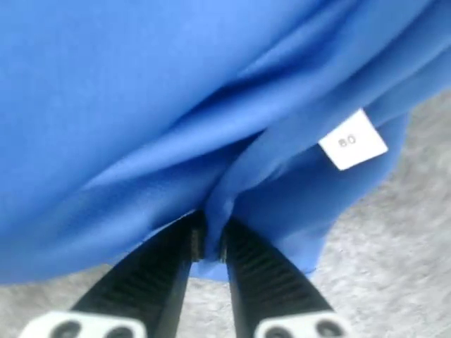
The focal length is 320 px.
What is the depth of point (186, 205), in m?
0.12
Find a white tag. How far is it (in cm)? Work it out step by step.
Position in the image: (354, 142)
Edges: (330, 158), (375, 129)
Apparent size = √((375 - 330)² + (158 - 129)²) = 54 px
Physical size ≈ 1.6 cm
Depth = focal length × physical size / apparent size = 320 × 1.6 / 54 = 9.5 cm
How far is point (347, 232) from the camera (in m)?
0.13
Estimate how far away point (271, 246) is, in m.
0.11
